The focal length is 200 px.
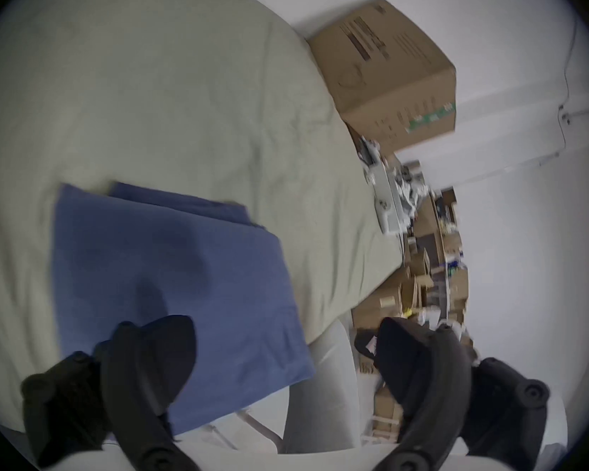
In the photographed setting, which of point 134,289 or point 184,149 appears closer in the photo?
point 134,289

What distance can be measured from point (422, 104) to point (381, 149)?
37.2 cm

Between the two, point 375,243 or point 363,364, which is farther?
point 363,364

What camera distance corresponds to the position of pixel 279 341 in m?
0.191

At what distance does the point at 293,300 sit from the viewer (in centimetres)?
22.2

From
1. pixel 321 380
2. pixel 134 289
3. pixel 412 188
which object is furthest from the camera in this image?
pixel 412 188

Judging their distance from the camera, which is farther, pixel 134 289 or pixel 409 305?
pixel 409 305

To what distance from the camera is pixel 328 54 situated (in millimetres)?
657

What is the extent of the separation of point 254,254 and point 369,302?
51.00 inches

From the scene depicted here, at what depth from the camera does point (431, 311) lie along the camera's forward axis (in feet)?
6.600

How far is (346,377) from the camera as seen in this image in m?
0.284

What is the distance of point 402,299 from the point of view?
1.213 meters

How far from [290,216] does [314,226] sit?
0.200 feet

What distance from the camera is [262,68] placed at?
325mm

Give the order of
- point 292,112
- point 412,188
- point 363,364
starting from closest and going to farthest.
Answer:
point 292,112, point 412,188, point 363,364

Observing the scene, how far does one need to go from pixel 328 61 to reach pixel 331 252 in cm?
85.6

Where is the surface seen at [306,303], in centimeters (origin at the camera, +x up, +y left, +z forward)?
(-9.8, -1.7, 28.3)

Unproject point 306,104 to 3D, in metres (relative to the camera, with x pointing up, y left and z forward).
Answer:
(0.327, -0.031, 0.435)

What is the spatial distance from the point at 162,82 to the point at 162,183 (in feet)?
0.456

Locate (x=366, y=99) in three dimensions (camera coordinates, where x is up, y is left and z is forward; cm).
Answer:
(49.0, -26.4, 59.0)

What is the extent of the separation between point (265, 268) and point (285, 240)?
8.4 centimetres

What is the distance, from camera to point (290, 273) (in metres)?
0.270

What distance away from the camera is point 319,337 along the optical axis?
0.316m
